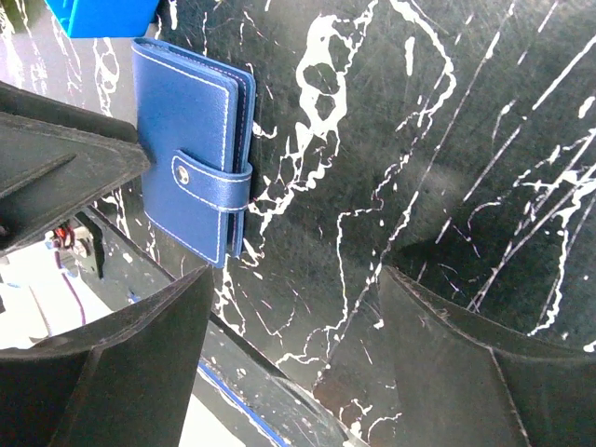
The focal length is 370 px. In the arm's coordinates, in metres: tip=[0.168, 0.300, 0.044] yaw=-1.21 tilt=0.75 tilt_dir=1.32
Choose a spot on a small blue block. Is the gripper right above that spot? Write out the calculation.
Small blue block: at (84, 19)
Where the gripper would land: (334, 246)
Error right in the image ≈ -0.104 m
Error up in the image ≈ 0.095 m
Image right, in the arm's axes = (cos(yaw), sin(yaw)) = (cos(-1.21), sin(-1.21)) = (0.353, -0.936)
Image up, in the arm's axes = (-sin(yaw), cos(yaw)) = (0.936, 0.353)
Move = error right · image right + error up · image up = -0.104 · (0.353, -0.936) + 0.095 · (0.936, 0.353) = (0.052, 0.131) m
Goal = tip + move = (0.168, 0.300) + (0.052, 0.131) = (0.220, 0.431) m
Length of the move = √(0.052² + 0.131²) = 0.141 m
Lined up (within 0.02 m)? 0.141 ≥ 0.02, so no
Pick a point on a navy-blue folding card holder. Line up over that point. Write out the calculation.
Navy-blue folding card holder: at (196, 101)
Where the gripper would land: (334, 246)
Error right in the image ≈ -0.064 m
Error up in the image ≈ 0.062 m
Image right, in the arm's axes = (cos(yaw), sin(yaw)) = (cos(-1.21), sin(-1.21)) = (0.353, -0.936)
Image up, in the arm's axes = (-sin(yaw), cos(yaw)) = (0.936, 0.353)
Move = error right · image right + error up · image up = -0.064 · (0.353, -0.936) + 0.062 · (0.936, 0.353) = (0.035, 0.082) m
Goal = tip + move = (0.168, 0.300) + (0.035, 0.082) = (0.203, 0.382) m
Length of the move = √(0.035² + 0.082²) = 0.089 m
Lined up before moving (within 0.02 m)? 0.089 ≥ 0.02, so no
